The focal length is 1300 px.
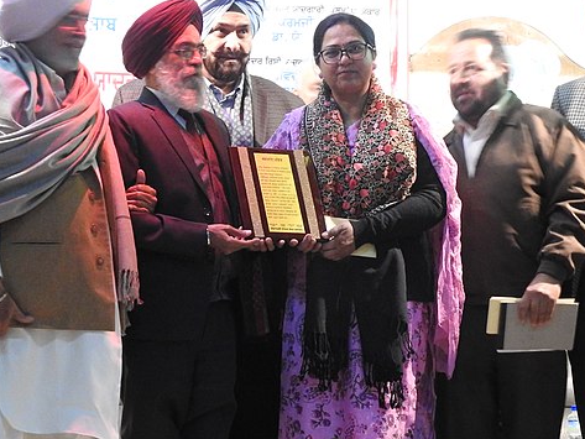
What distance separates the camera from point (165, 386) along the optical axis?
378 cm

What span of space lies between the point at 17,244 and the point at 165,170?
51 cm

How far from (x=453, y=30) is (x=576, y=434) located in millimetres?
2589

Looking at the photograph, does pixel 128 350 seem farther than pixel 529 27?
No

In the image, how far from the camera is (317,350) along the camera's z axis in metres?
3.97

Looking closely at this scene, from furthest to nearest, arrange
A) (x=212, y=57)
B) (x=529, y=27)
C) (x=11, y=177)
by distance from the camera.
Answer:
(x=529, y=27), (x=212, y=57), (x=11, y=177)

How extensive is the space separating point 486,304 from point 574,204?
42 centimetres

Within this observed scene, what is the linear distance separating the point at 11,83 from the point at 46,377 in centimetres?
84

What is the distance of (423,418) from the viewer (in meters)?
4.18

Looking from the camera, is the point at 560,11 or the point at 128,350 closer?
the point at 128,350

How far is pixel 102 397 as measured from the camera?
368 cm

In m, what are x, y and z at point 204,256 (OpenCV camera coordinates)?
(-0.26, 0.11, 3.82)

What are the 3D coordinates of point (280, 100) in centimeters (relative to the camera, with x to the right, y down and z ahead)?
(-5, -44, 480)

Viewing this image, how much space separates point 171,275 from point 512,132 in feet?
4.11

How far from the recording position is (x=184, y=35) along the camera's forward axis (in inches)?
158

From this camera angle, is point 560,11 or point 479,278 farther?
point 560,11

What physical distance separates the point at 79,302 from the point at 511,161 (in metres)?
1.49

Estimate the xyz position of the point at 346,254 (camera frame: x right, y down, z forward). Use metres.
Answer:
(0.17, 0.11, 3.96)

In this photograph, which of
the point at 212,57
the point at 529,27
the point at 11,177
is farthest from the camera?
the point at 529,27

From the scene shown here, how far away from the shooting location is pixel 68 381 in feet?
12.0

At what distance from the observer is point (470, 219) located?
4259mm

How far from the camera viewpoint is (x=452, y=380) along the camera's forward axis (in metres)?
4.16

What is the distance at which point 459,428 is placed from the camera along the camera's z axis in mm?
4139
